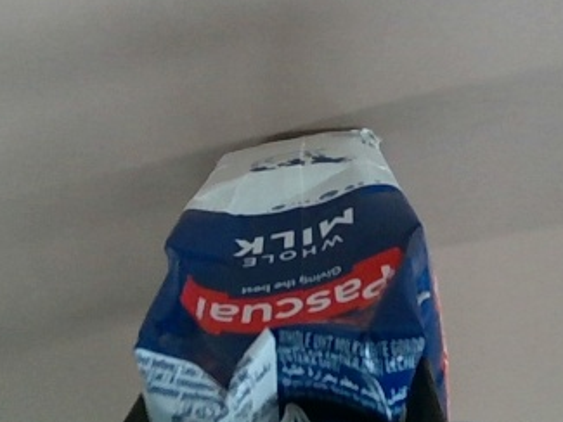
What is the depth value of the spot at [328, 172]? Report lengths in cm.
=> It's 23.5 cm away.
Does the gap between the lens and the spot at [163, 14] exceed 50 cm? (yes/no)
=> no
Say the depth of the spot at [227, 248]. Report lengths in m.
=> The camera is 0.190 m from the spot at [227, 248].
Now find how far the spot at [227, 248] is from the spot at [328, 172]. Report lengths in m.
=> That's roughly 0.060 m.
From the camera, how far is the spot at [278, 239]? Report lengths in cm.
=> About 19.0 cm.
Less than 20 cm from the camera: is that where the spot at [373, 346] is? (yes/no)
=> yes
